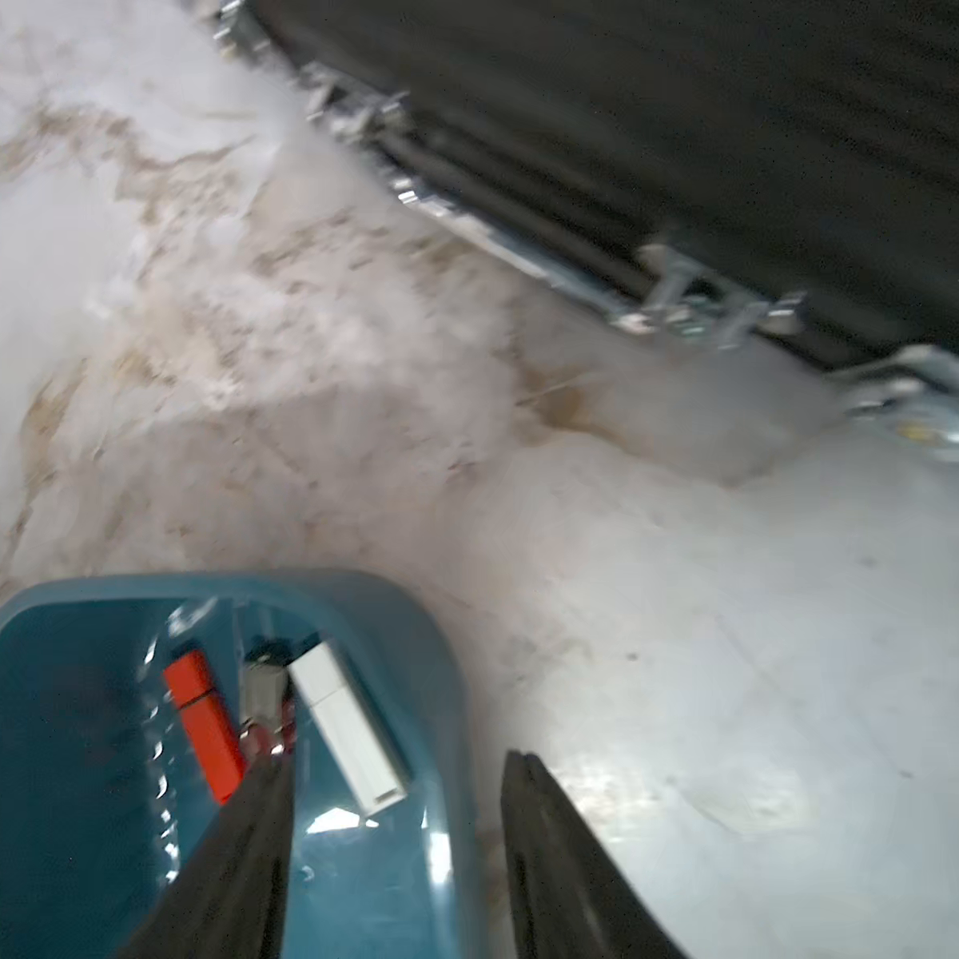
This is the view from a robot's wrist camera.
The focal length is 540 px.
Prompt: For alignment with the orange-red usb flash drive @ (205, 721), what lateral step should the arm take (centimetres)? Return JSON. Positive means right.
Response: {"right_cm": -7.7}

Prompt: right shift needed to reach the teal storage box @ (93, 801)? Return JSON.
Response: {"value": false}

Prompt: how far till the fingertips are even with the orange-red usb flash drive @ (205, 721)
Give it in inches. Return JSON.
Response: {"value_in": 3.4}

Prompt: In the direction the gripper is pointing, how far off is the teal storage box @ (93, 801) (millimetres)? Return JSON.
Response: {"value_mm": 70}

